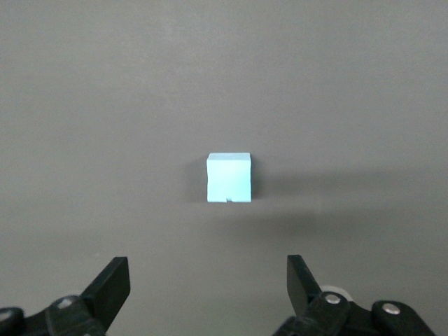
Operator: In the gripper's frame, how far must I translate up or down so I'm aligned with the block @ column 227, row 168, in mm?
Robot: up by 49
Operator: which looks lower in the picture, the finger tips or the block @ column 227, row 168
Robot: the finger tips
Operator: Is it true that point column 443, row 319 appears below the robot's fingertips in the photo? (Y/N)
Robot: Y
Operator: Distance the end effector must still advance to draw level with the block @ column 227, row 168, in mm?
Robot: 196
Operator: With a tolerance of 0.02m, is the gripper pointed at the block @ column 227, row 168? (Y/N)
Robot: N
